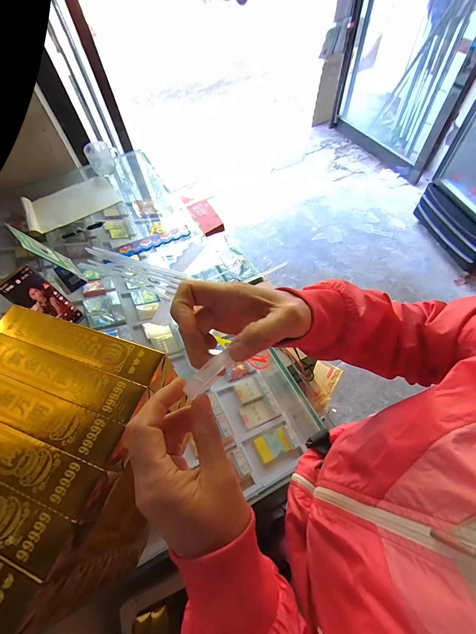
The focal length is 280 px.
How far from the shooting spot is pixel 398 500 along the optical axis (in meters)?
0.203

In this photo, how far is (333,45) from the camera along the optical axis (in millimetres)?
1953

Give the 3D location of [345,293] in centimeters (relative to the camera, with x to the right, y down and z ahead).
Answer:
(10.9, -2.4, 28.4)

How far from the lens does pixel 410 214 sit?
6.259ft

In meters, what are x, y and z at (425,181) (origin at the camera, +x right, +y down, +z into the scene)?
(1.393, -1.010, 2.094)

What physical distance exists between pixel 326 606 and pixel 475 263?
188.1cm

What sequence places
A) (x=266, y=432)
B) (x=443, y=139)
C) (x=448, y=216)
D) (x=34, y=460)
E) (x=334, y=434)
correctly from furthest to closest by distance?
(x=443, y=139), (x=448, y=216), (x=266, y=432), (x=334, y=434), (x=34, y=460)

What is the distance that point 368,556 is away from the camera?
0.649 ft

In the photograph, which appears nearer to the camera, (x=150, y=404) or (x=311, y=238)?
(x=150, y=404)

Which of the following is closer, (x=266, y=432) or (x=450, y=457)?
(x=450, y=457)

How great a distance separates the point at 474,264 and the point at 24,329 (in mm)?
1995

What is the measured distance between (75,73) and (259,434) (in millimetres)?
2029

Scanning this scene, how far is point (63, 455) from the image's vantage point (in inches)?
10.86

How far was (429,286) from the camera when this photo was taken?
1683 mm

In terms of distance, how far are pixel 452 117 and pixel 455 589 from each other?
2.890 metres

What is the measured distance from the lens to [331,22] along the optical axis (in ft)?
6.228

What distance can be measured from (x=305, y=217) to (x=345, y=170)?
2.115 feet

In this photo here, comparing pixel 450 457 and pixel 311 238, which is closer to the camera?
pixel 450 457

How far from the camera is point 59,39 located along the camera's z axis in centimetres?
141.4

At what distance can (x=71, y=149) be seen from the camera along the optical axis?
1072mm

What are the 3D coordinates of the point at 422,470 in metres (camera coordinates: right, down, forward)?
(0.129, 0.107, 0.196)

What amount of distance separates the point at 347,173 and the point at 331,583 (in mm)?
2408

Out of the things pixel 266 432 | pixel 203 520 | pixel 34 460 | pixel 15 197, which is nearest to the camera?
pixel 203 520
